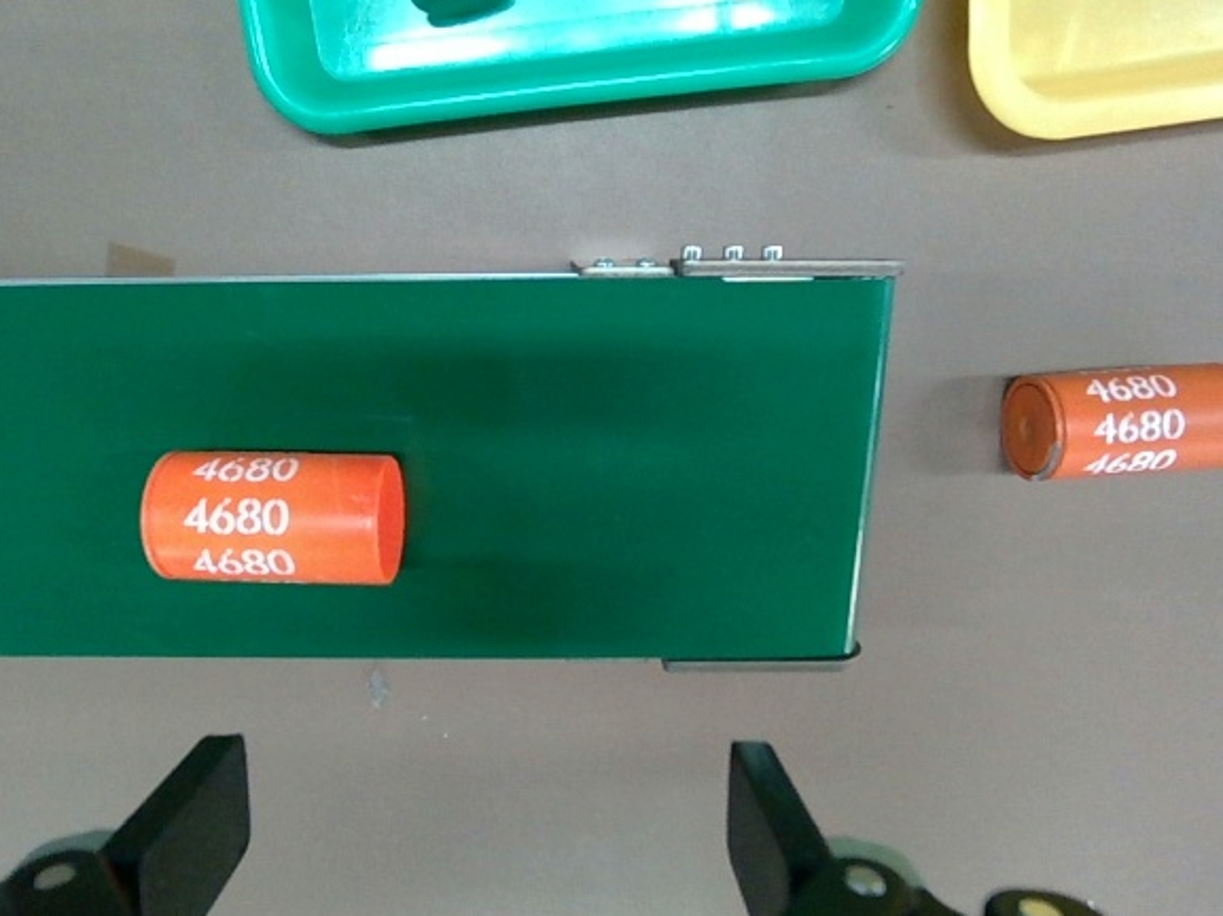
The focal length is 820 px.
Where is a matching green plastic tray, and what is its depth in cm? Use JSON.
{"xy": [594, 26], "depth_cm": 32.4}
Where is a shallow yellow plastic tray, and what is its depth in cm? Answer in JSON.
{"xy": [1088, 41], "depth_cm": 32.2}
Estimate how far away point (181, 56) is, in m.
0.331
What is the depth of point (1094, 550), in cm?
38.8
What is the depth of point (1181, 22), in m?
0.320
